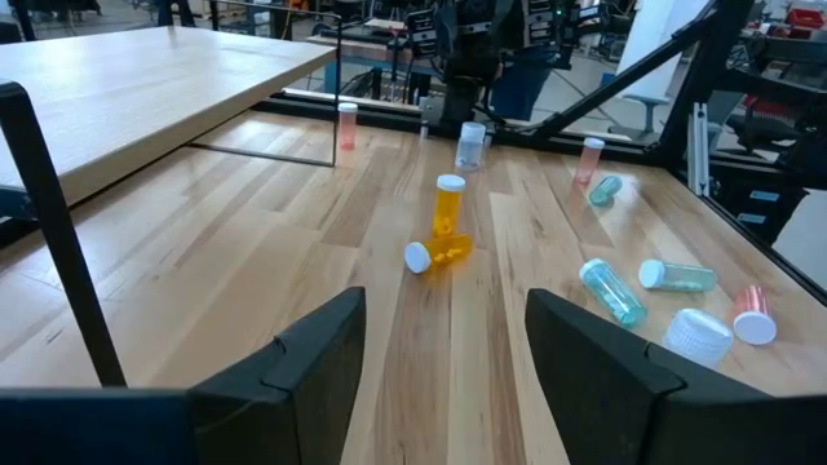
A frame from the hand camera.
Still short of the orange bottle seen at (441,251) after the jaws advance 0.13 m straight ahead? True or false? true
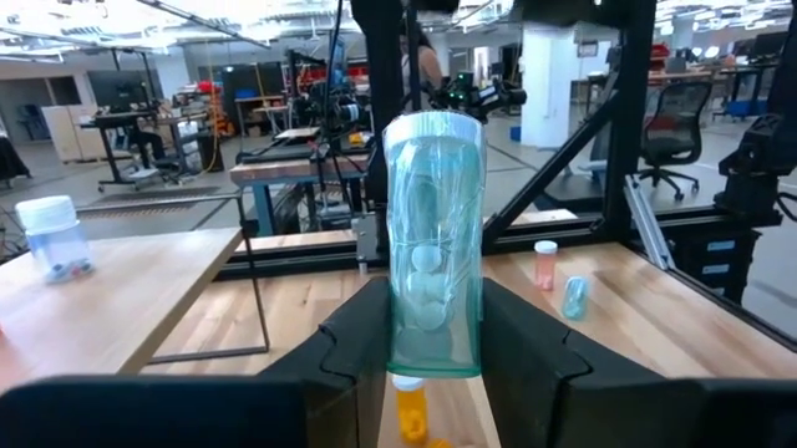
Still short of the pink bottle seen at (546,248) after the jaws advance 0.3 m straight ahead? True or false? true
